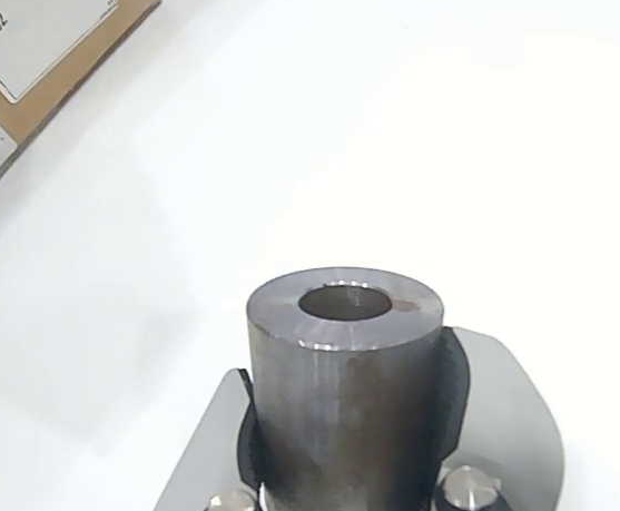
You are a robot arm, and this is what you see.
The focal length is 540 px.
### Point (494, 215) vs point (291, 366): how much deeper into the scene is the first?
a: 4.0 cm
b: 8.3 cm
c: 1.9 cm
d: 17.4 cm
b: 8.3 cm

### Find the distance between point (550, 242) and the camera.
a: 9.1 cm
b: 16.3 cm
b: 16.3 cm

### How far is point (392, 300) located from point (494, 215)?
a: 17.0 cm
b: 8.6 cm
b: 8.6 cm

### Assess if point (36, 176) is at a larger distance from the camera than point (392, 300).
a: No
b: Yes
b: Yes

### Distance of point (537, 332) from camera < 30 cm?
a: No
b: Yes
b: Yes

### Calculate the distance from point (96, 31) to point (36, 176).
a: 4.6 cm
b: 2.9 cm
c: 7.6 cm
c: 7.6 cm

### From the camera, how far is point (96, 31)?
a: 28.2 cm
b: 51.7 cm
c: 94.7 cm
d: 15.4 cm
a: 28.2 cm

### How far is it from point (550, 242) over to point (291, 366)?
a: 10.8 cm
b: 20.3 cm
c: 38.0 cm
a: 10.8 cm

